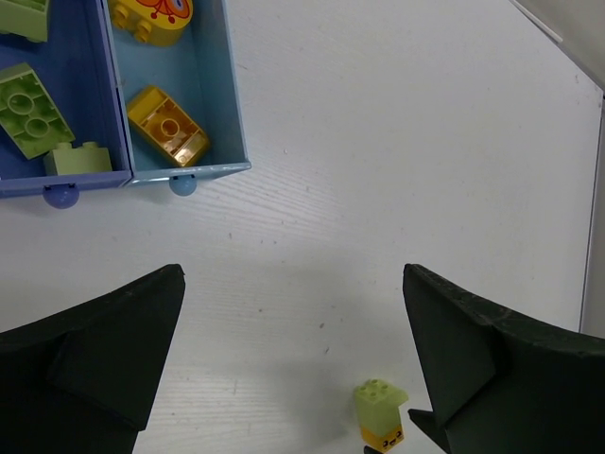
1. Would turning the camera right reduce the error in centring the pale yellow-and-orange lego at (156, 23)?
no
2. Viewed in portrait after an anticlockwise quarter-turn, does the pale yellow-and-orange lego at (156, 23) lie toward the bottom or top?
bottom
